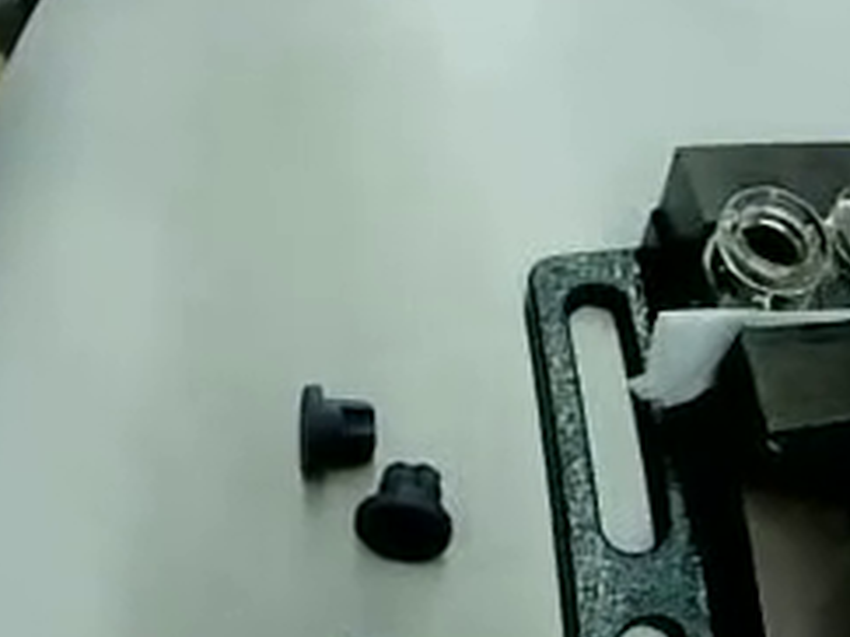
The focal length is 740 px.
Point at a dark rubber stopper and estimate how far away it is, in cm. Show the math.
Location: (400, 523)
Edge pixels: (404, 463), (404, 561)
Size in the image = 561 - 463 = 98 px
Physical size ≈ 1.9 cm
Depth = focal length · physical size / size in the image = 740 · 1.9 / 98 = 14.3 cm
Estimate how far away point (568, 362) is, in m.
0.149
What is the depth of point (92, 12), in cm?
26.1
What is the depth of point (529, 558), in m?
0.135
